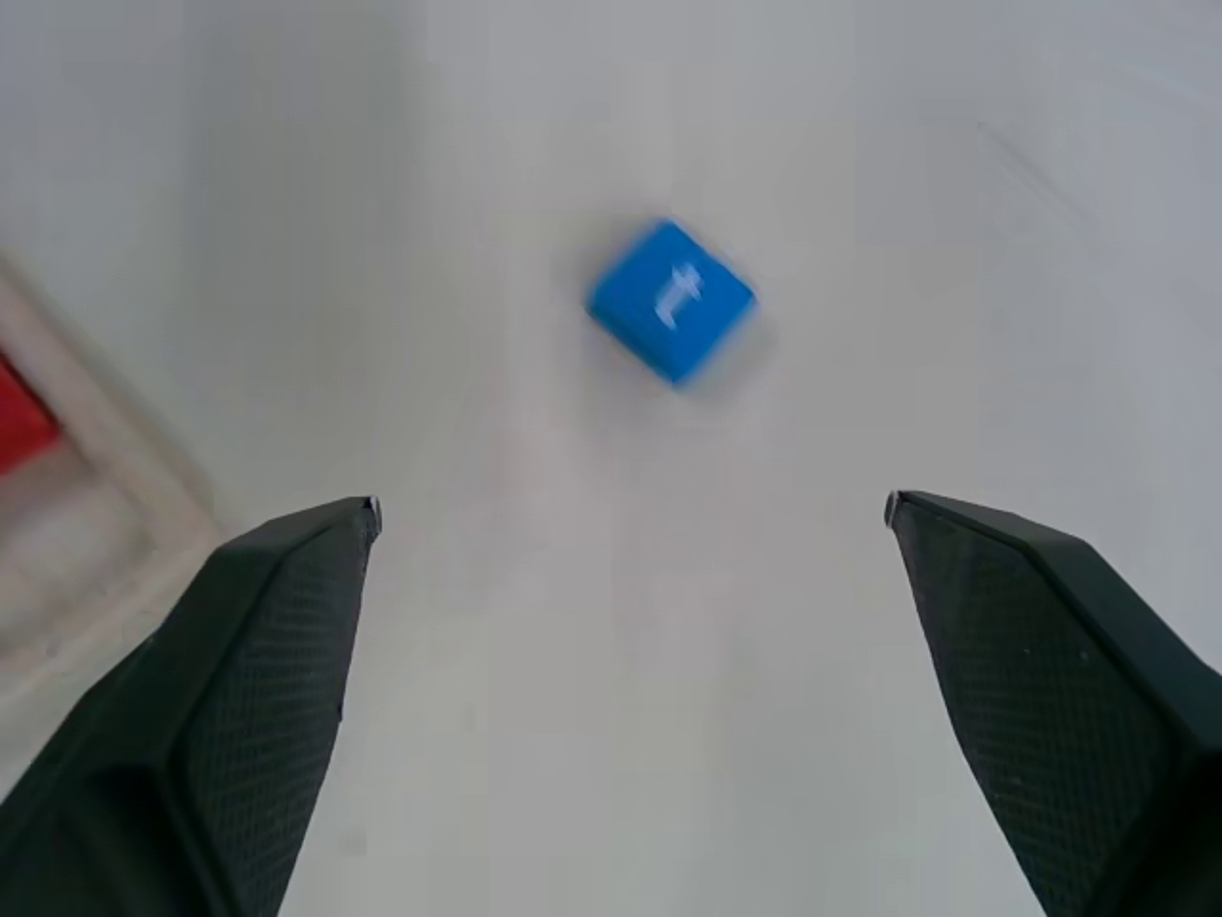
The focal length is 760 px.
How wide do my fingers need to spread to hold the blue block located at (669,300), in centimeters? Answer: 3.1 centimeters
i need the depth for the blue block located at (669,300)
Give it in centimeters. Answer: 17.9 centimeters
